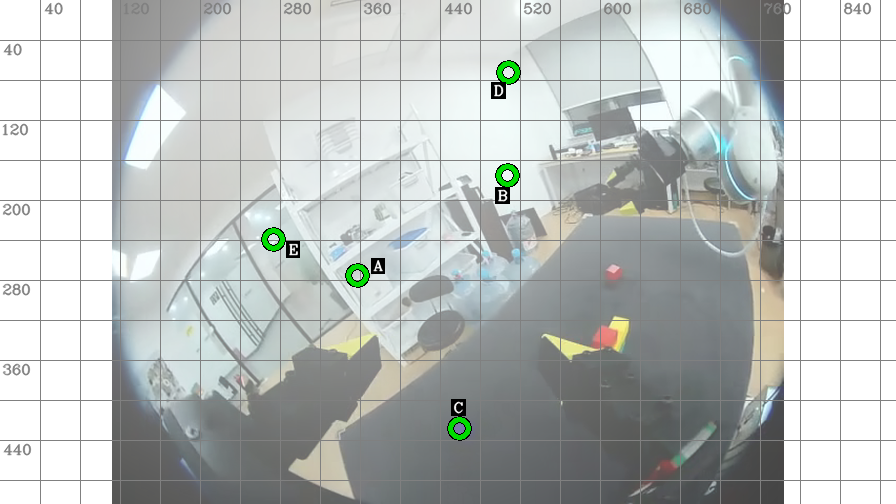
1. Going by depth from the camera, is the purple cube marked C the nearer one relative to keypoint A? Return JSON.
{"result": true}
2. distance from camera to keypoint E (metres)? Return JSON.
{"result_m": 2.26}
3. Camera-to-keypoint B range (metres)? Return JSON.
{"result_m": 2.41}
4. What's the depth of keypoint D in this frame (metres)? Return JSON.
{"result_m": 2.13}
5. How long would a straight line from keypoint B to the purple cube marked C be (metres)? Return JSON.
{"result_m": 2.51}
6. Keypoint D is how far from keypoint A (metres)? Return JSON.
{"result_m": 3.00}
